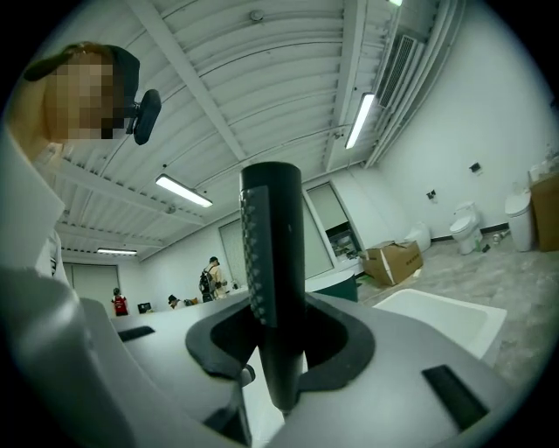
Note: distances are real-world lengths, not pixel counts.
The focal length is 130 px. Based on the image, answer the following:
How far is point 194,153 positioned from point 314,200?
9.570ft

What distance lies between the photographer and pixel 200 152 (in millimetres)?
1635

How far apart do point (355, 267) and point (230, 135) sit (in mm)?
3550

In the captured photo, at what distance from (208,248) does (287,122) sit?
142.49 inches

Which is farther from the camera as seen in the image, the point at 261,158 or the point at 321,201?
the point at 321,201

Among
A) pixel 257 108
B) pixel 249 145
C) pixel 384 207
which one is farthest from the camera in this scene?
pixel 384 207

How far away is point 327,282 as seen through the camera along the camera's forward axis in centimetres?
185.1

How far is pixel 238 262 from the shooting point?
334.9 centimetres

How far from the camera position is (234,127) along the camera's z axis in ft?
4.956

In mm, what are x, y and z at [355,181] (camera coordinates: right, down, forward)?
(2001, -1141, 3229)

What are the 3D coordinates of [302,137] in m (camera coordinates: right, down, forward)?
(0.332, -1.348, 1.848)

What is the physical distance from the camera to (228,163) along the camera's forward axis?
207.6 centimetres

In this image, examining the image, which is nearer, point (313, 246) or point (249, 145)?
point (249, 145)

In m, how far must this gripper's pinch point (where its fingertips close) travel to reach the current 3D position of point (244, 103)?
1.954

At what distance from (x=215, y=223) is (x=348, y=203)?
3.722m

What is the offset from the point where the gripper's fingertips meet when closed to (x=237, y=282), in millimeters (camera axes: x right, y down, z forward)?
(-1133, 1453, 3018)

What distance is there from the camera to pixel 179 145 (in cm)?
135.9

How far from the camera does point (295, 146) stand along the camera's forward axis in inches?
90.31

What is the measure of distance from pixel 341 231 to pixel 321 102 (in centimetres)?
286.9

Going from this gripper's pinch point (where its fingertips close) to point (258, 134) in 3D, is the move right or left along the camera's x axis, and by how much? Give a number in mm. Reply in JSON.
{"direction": "left", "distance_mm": 339}

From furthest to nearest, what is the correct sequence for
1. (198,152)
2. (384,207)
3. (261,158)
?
1. (384,207)
2. (261,158)
3. (198,152)

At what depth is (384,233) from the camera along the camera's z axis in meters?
2.798

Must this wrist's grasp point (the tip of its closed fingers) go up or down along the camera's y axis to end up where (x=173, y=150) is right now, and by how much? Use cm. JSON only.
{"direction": "up", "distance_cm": 105.8}

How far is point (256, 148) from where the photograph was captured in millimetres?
2032

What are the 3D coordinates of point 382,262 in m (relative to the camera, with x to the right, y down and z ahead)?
(1.609, 0.617, 1.765)

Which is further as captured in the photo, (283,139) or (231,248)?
(231,248)

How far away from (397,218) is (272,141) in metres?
3.497
